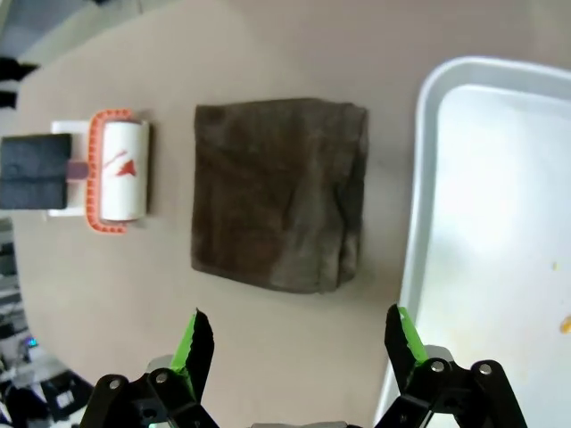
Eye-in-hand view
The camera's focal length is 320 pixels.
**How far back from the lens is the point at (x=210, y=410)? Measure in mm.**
355 millimetres

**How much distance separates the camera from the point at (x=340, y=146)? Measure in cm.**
25.0 centimetres

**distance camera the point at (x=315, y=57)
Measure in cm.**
26.5 centimetres

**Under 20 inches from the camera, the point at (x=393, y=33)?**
yes

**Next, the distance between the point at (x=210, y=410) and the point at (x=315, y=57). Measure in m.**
0.413 metres

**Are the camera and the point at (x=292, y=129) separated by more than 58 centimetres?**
no

